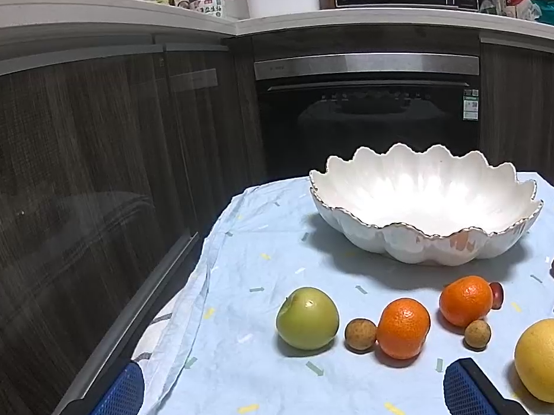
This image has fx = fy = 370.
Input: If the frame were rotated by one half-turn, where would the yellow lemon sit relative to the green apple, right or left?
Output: left
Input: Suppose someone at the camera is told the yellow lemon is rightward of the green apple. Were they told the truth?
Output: yes
